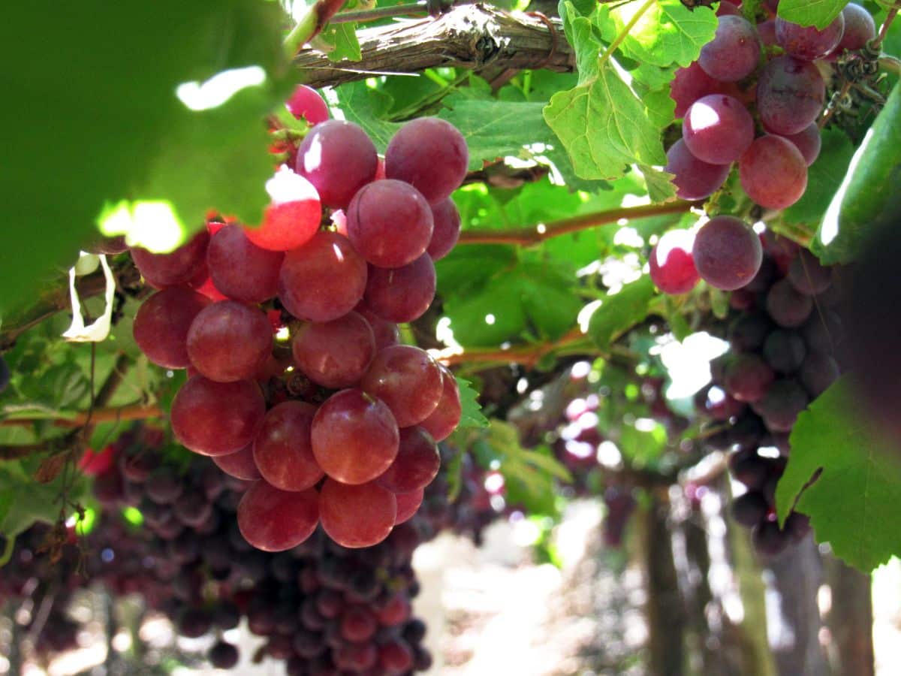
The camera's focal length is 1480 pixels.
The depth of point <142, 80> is 29.5cm.
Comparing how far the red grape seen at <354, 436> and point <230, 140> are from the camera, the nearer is point <230, 140>.
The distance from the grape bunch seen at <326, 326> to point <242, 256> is 3.1cm.
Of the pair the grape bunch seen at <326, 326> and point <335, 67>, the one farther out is point <335, 67>.
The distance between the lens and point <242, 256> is 40.3cm.
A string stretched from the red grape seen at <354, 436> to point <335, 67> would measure 16.7cm.
